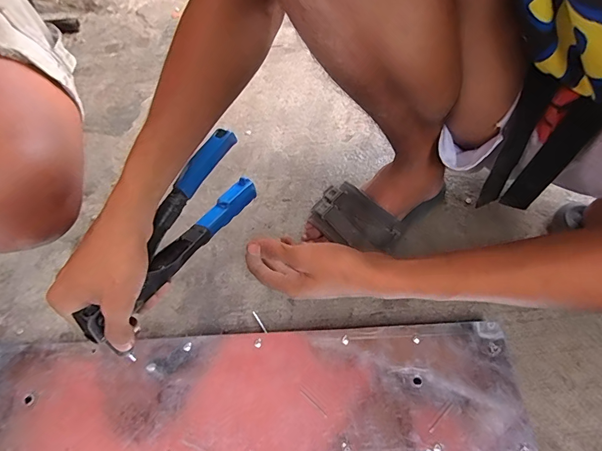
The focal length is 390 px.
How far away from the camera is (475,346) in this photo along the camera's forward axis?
0.411 metres

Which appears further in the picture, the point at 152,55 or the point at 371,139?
the point at 152,55

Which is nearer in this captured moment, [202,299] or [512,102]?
[512,102]

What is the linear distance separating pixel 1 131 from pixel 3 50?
95mm

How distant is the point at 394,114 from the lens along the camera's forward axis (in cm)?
34.3

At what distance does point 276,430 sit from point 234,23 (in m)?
0.378

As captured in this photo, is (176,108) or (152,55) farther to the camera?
(152,55)

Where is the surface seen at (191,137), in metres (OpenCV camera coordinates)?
(-0.097, -0.079, 0.357)

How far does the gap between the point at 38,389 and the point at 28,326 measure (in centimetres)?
11.1

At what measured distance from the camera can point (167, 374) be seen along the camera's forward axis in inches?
16.61

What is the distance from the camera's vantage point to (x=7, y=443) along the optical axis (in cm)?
39.5

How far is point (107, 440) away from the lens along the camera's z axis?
0.391m

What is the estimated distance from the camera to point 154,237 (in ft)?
1.227

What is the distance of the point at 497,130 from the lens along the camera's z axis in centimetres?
37.7

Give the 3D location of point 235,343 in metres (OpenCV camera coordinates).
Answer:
(-0.072, 0.130, 0.437)

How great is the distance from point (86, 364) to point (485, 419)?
413mm

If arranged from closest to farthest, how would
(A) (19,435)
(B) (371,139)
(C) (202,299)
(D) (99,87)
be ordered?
(A) (19,435), (C) (202,299), (B) (371,139), (D) (99,87)

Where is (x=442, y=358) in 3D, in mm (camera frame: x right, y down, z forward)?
(151, 142, 408)

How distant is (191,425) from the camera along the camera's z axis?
1.290 feet

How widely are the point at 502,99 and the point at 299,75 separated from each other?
0.505 metres

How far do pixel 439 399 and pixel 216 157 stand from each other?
13.22 inches

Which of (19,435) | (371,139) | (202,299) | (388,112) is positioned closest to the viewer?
(388,112)

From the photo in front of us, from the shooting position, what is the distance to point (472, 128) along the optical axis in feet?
1.252
